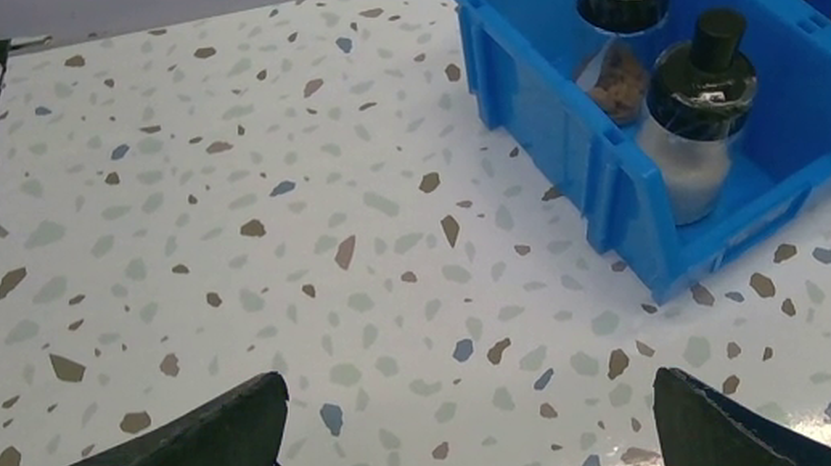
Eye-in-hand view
What's the range from the camera to the black-capped jars at pixel <688, 111>? Use cm. Round it. Number only.
34
Relative to the hand, does the black-capped jars at pixel <688, 111> fall on the left or right?
right
